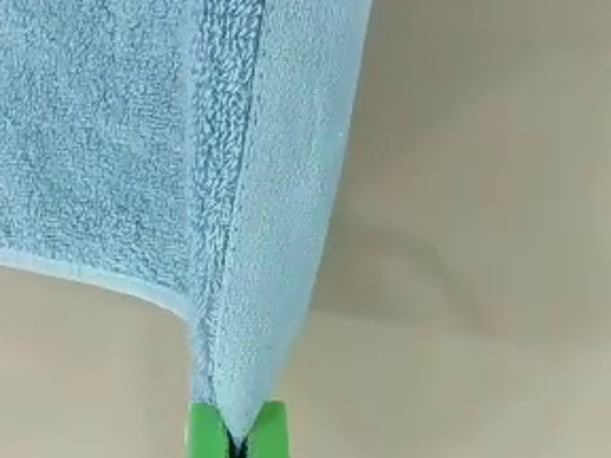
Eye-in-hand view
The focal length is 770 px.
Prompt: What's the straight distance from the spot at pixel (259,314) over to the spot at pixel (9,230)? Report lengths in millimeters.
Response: about 147 millimeters

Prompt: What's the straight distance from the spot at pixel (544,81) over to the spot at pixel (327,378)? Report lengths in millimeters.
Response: about 118 millimeters

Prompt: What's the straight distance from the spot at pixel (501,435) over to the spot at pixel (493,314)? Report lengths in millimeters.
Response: about 45 millimeters

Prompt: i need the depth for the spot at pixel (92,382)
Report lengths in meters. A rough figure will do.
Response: about 0.27 meters

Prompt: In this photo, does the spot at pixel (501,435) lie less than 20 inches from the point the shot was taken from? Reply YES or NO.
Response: YES

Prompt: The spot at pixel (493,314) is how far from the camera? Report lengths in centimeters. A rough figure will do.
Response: about 24 centimeters

